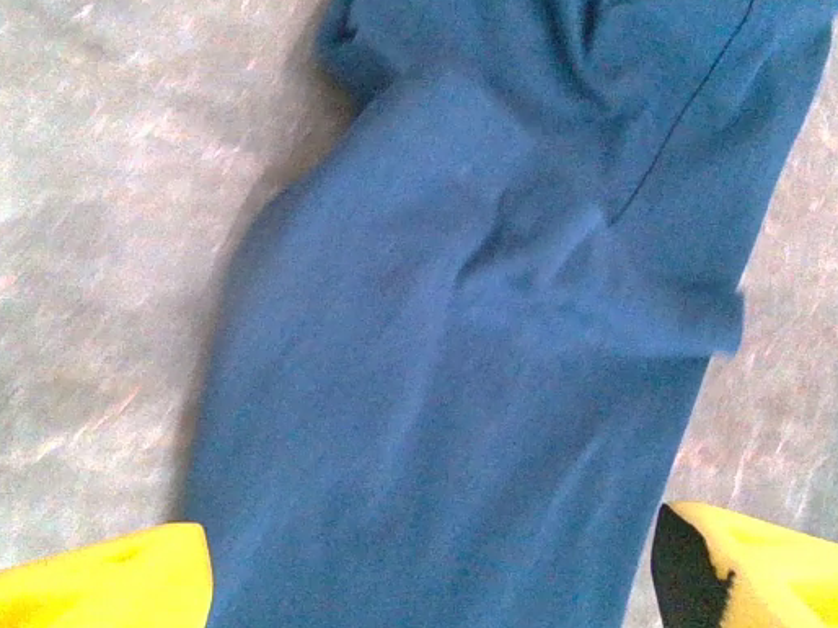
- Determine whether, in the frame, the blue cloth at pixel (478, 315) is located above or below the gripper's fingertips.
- Above.
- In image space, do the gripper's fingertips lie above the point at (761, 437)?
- No.
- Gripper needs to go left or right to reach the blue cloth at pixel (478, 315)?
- Right.
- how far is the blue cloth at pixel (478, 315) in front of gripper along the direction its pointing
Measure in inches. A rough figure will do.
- Around 6 inches.
